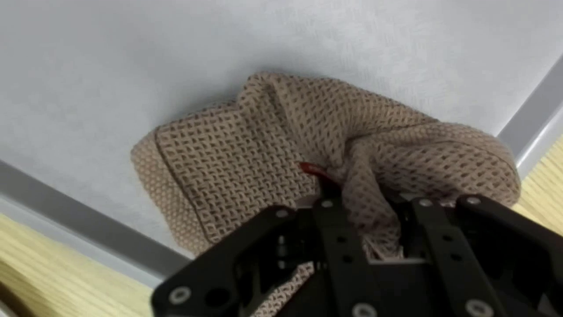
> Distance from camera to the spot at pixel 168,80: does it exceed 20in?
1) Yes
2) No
2)
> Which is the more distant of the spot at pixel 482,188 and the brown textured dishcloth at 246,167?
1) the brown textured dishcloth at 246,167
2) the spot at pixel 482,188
1)
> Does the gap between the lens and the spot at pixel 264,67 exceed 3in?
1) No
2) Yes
2)
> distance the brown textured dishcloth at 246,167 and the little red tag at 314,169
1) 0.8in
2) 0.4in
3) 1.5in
3)
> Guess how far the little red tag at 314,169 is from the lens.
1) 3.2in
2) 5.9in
2)
